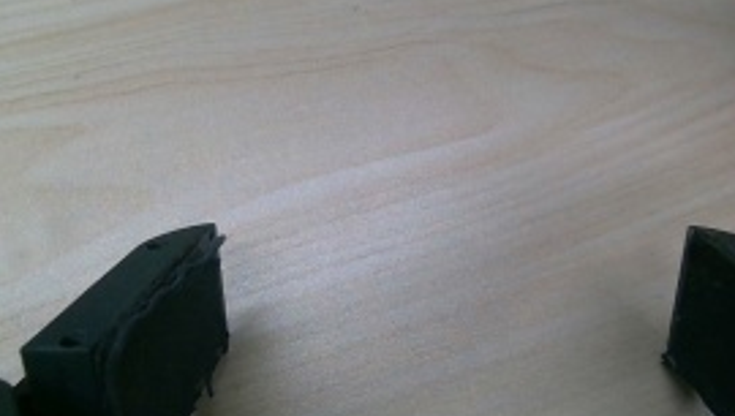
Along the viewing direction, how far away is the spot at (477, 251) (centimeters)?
11.1 centimeters.
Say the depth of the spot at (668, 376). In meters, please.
0.097 meters.
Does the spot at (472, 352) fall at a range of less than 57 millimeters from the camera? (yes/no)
No.
